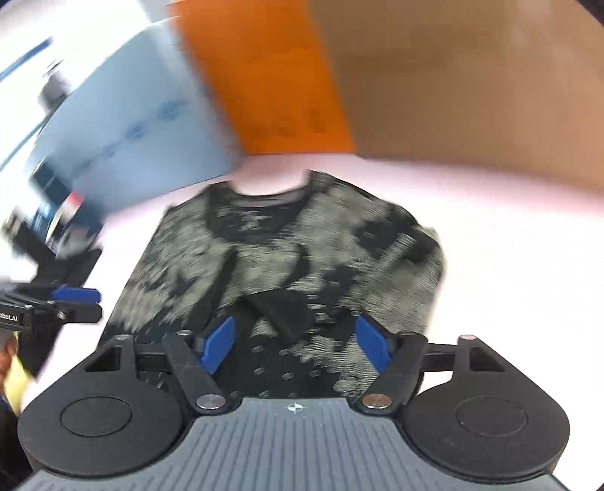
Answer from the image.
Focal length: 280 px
From where this photo was taken, how far away is the spot at pixel (450, 136)? Roughly is fine.
Answer: 241 mm.
Which is closer to the camera if you compare the spot at pixel (461, 128) and the spot at pixel (428, 325)?
Answer: The spot at pixel (428, 325).
Now find how far the spot at pixel (428, 325) is from the pink table at (510, 264). Roughly is fine.
Answer: 94 mm.
